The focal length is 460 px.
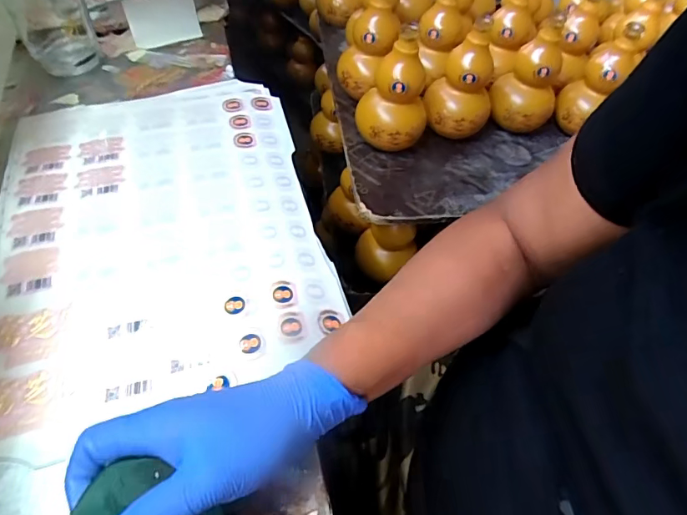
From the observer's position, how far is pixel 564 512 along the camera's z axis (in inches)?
10.33

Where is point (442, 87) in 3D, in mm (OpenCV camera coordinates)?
(150, -259, 696)

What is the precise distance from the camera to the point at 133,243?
0.420 metres

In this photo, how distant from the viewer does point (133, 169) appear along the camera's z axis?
18.44 inches

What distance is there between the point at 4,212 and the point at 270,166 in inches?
9.82

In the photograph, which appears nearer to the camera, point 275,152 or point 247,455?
point 247,455

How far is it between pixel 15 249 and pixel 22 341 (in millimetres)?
89

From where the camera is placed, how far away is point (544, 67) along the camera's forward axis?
66.4 cm

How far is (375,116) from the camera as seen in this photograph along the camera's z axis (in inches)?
25.70

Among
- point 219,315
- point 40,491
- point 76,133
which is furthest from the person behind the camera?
point 76,133

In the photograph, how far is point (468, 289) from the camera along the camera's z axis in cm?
32.1

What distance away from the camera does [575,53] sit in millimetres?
766

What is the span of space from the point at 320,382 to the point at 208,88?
1.445 ft

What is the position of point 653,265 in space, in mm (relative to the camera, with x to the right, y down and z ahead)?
(139, 3, 209)

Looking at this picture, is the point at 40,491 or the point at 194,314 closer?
the point at 40,491

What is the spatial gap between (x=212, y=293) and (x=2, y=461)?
0.177m

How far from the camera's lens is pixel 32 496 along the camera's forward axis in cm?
30.6

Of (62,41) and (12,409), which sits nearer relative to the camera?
(12,409)

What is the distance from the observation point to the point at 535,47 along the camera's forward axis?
26.17 inches

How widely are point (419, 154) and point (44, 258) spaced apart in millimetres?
501

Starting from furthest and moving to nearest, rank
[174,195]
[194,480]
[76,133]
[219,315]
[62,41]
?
[62,41], [76,133], [174,195], [219,315], [194,480]

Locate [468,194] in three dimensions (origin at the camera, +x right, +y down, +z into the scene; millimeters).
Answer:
(176, -90, 652)

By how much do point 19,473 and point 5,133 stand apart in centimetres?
38.7
